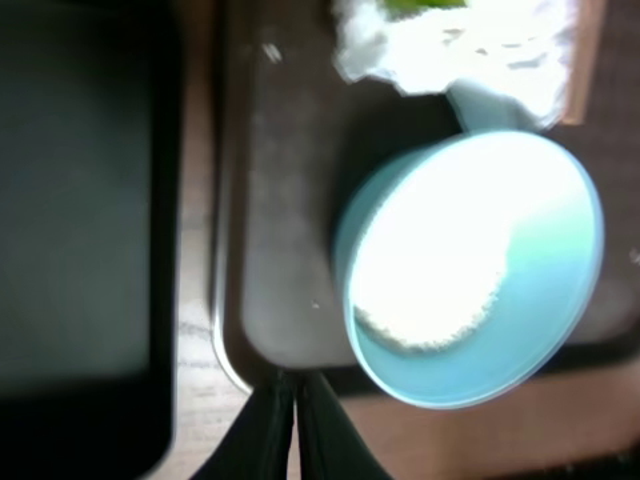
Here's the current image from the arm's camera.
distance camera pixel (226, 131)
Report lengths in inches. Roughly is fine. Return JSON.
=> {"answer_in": 7}
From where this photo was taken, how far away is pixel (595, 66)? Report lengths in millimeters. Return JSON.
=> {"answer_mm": 225}
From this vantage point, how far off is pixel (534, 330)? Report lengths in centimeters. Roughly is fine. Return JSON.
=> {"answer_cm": 21}
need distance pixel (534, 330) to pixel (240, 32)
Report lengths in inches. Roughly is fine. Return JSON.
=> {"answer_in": 7}
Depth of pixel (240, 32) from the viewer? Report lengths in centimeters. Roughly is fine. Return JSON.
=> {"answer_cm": 16}
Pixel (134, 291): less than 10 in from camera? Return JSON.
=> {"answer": true}
